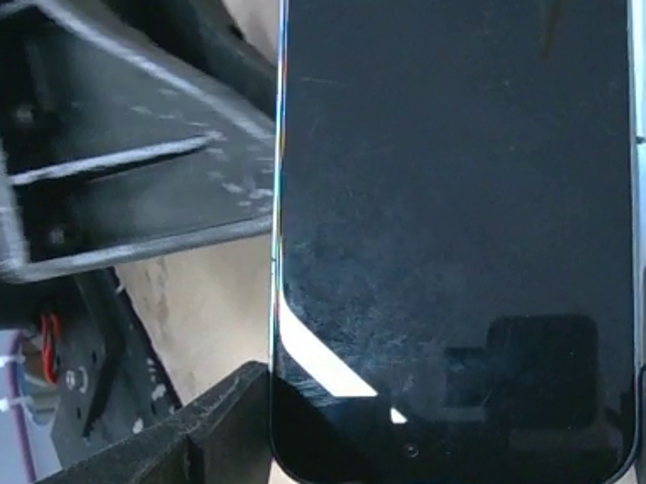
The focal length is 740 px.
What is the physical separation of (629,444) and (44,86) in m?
0.161

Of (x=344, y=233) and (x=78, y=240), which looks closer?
(x=344, y=233)

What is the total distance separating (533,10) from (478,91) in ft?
0.064

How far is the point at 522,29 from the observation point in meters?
0.142

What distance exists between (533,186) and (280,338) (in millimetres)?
57

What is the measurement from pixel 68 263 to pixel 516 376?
115 millimetres

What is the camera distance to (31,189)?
193 mm

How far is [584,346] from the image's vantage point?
0.129 meters

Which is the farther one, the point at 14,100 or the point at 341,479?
the point at 14,100

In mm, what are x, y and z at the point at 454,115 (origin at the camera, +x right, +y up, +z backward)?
(26, 25, -143)

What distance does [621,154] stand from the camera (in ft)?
0.438

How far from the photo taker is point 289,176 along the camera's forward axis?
151mm

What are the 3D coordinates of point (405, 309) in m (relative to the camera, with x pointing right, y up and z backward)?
(0.016, -0.013, -0.140)

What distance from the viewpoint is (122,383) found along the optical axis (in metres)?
0.376

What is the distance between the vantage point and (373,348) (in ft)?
0.461

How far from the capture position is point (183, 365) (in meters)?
0.332

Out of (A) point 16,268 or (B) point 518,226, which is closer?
(B) point 518,226

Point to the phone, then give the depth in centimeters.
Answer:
[454,189], 14.1 centimeters
